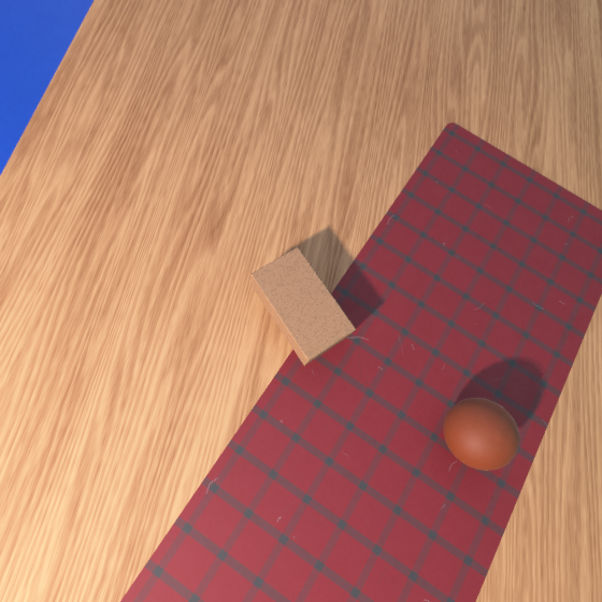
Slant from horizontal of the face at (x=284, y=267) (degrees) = 0
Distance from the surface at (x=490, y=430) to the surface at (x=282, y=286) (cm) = 19.9
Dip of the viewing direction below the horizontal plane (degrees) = 73
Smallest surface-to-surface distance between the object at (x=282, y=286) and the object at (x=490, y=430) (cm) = 10.4
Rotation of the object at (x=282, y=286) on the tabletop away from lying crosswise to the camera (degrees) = 56
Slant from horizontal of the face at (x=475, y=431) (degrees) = 37
